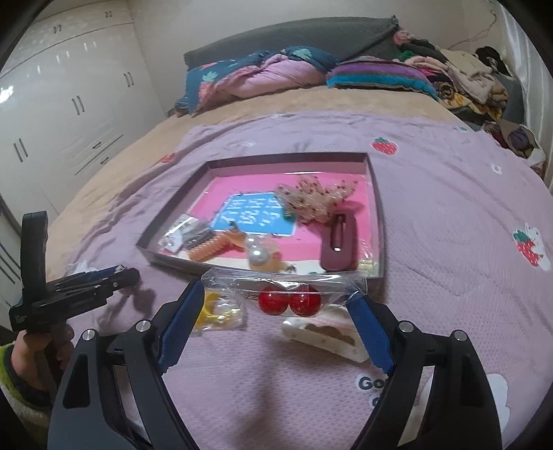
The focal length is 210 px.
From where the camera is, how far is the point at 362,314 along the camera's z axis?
9.2 centimetres

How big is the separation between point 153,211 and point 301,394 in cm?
39.5

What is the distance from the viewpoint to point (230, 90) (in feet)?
3.579

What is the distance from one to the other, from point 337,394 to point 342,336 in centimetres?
5.2

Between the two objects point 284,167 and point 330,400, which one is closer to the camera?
point 330,400

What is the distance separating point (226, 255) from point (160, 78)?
294.0cm

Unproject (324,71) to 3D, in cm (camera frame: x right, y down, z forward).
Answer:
(29.7, -92.7, 98.3)

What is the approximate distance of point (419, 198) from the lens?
0.251m

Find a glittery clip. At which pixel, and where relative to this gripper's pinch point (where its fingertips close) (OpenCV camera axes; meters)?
[316, 196], offset (0.047, -0.073, 0.110)

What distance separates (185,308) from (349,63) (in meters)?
1.305

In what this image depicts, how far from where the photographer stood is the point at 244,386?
0.470 ft

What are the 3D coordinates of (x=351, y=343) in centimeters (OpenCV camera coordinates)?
(5.9, 8.9, 13.8)

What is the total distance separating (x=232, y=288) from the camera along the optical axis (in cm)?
11.7

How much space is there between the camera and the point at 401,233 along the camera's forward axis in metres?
0.222

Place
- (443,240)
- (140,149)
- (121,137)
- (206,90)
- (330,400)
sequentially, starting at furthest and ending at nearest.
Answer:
(121,137), (206,90), (140,149), (443,240), (330,400)

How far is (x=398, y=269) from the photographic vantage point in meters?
0.190

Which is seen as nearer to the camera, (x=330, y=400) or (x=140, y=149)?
(x=330, y=400)

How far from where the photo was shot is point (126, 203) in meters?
0.415
